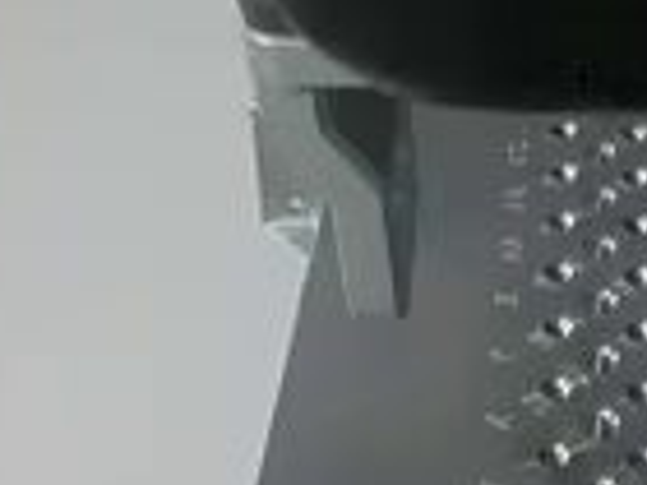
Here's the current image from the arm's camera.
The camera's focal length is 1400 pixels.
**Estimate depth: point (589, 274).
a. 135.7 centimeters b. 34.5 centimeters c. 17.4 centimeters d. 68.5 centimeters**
b

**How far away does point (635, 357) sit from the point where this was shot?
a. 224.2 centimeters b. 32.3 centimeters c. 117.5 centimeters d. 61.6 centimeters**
b

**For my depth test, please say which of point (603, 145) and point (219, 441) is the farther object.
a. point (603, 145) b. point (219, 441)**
a

